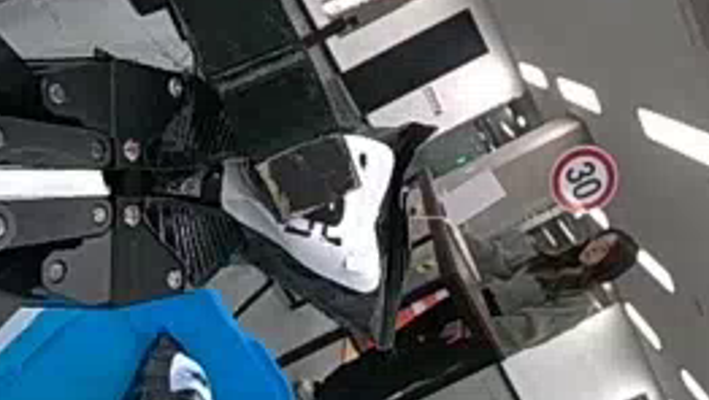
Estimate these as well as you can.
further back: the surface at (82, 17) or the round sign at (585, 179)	The round sign at (585, 179).
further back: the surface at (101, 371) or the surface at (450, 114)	The surface at (450, 114).
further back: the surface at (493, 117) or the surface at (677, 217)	The surface at (493, 117).
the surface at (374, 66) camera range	6.84 metres.
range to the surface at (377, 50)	6.80 metres.
